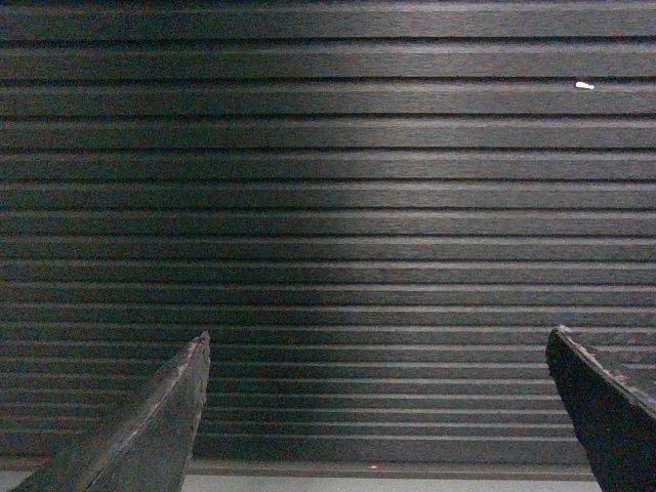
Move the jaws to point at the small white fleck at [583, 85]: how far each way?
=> right: 14.7 cm, up: 3.3 cm
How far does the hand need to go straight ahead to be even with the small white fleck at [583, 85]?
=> 21.0 cm
